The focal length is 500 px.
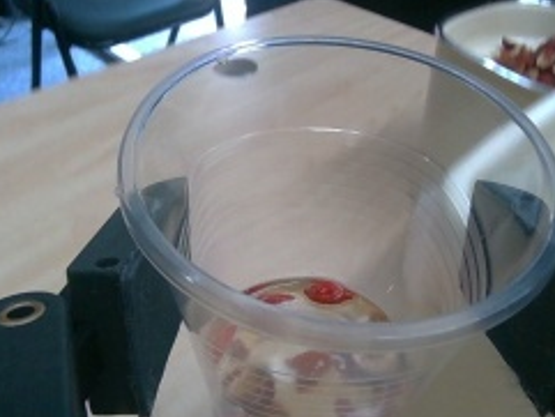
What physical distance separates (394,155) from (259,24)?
1.792 feet

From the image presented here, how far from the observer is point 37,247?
1.087 feet

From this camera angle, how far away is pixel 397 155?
122 mm

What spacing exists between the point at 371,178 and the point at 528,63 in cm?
24.9

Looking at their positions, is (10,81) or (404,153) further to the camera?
(10,81)

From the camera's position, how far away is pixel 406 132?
4.60 inches

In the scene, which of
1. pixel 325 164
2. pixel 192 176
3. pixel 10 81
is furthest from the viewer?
pixel 10 81

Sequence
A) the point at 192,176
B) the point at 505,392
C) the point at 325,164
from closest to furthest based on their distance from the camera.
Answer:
the point at 192,176 → the point at 325,164 → the point at 505,392

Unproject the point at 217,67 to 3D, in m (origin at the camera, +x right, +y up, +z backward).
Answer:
(-0.012, 0.027, -0.097)

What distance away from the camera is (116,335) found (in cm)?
7.6

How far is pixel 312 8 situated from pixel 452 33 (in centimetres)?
39.1

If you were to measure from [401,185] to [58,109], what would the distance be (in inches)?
16.26

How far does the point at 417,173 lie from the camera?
12.0 centimetres

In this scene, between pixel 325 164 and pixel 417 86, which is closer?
pixel 417 86

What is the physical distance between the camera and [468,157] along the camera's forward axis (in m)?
0.100

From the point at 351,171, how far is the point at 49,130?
0.375m

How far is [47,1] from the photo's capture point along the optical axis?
41.97 inches

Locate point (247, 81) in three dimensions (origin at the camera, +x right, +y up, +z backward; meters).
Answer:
(-0.006, 0.027, -0.105)

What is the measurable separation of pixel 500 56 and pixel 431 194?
266 millimetres

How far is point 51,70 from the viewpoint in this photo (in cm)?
157.6

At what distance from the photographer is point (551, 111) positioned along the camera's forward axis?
8.23 inches

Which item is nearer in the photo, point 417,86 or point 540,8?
point 417,86

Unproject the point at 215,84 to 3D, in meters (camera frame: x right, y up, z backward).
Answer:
(-0.012, 0.024, -0.098)
